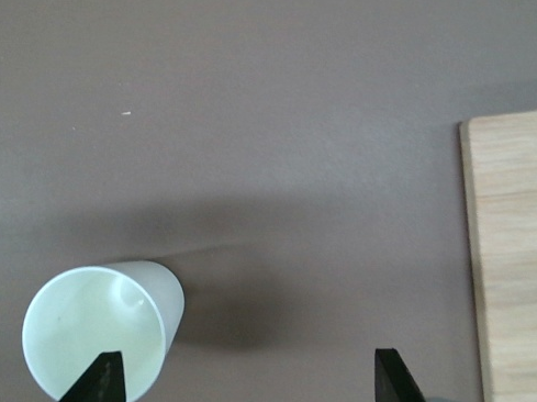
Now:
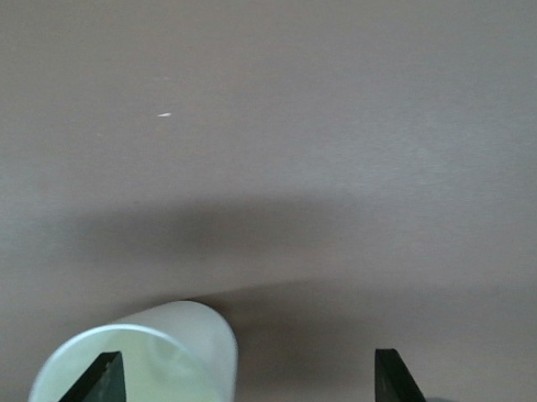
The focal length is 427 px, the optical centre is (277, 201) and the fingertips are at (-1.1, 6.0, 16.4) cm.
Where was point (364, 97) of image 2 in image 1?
[284, 100]
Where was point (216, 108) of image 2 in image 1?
[168, 108]
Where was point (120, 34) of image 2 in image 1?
[89, 47]
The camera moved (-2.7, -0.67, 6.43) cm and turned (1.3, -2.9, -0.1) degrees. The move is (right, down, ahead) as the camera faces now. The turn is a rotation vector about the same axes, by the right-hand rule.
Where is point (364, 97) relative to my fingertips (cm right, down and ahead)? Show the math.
In image 1: (284, 100)
Lens distortion: small
With the camera's turn undone = (284, 100) rotated by (-1.3, 2.9, 0.1) degrees = (306, 110)
Disparity in x = 306 - 364 = -58 px
Pixels from centre = 306 - 277 = 29 px
Depth = (focal length × move right - pixels from centre × move ahead) / disparity = (427 × (-2.7) - 29 × 6.43) / (-58) = (-1152.9 - 186.47) / (-58) = -1339.37 / (-58) = 23.1 cm
Right of the camera = (x - centre x) × depth / focal length = (364 - 277) × 23.1 / 427 = 4.7 cm
Down from the camera = (y - centre y) × depth / focal length = (97 - 201) × 23.1 / 427 = -5.6 cm
Offset = (right, down, depth) - fingertips = (4.7, -5.6, 23.1) - (-1.1, 6.0, 16.4) = (5.8, -11.6, 6.7) cm
Between the fingers? no
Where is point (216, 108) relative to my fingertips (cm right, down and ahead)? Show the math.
In image 1: (168, 108)
Lens distortion: small
With the camera's turn undone = (168, 108) rotated by (-1.3, 2.9, 0.1) degrees = (191, 119)
Disparity in x = 191 - 216 = -25 px
Pixels from centre = 191 - 277 = -86 px
Depth = (focal length × move right - pixels from centre × move ahead) / disparity = (427 × (-2.7) - (-86) × 6.43) / (-25) = (-1152.9 - (-552.98)) / (-25) = -599.92 / (-25) = 24.0 cm
Right of the camera = (x - centre x) × depth / focal length = (216 - 277) × 24.0 / 427 = -3.4 cm
Down from the camera = (y - centre y) × depth / focal length = (108 - 201) × 24.0 / 427 = -5.2 cm
Offset = (right, down, depth) - fingertips = (-3.4, -5.2, 24.0) - (-1.1, 6.0, 16.4) = (-2.3, -11.2, 7.6) cm
Between the fingers? no
